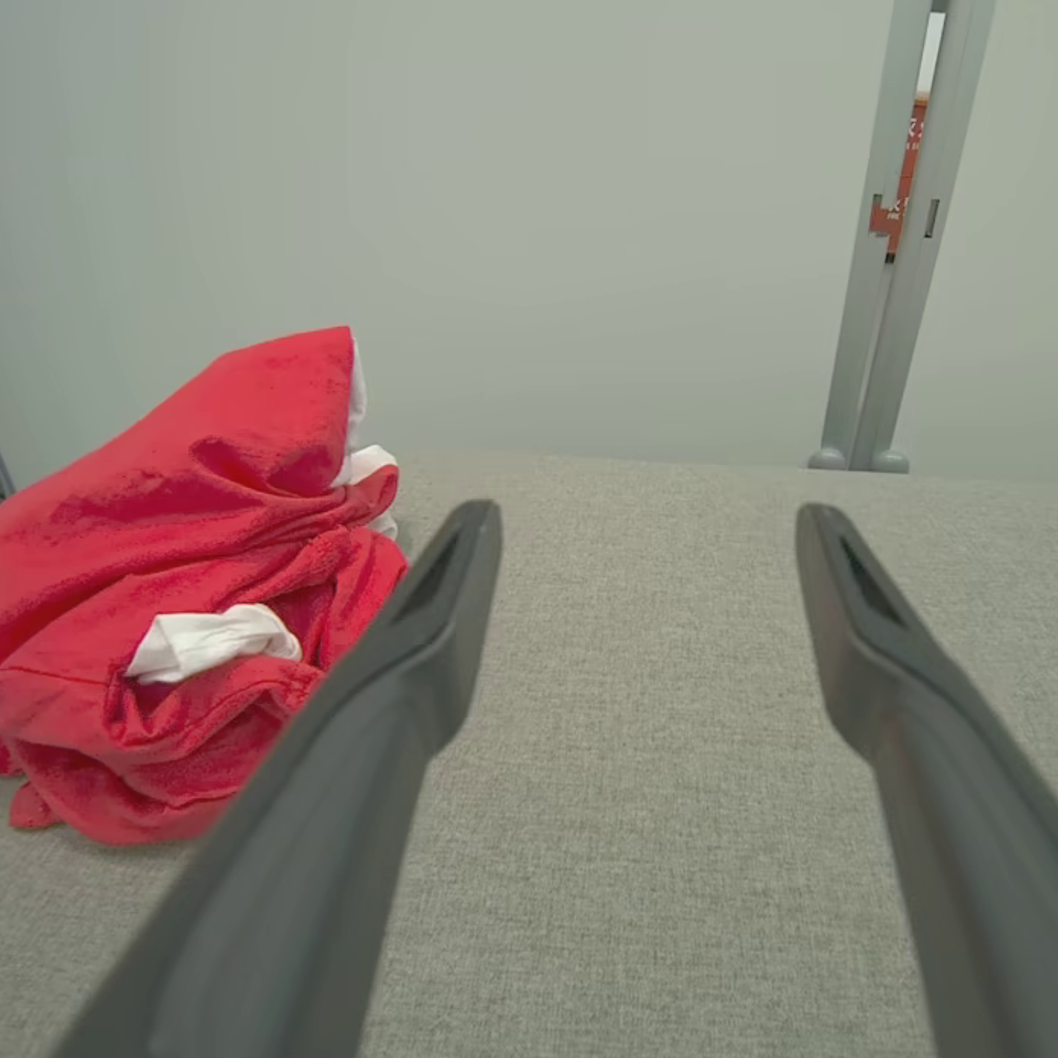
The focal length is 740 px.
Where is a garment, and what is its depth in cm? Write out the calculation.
Position in the image: (196, 520)
Endpoints: (20, 771), (353, 345)
Size in pixels = √((353 − 20)² + (771 − 345)²) = 541 px
True size ≈ 19.4 cm
Distance from the camera = focal length × true size / size in pixels = 740 × 19.4 / 541 = 26.5 cm
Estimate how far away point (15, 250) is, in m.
0.729
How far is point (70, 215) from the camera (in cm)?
71.0
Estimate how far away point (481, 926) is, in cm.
22.6
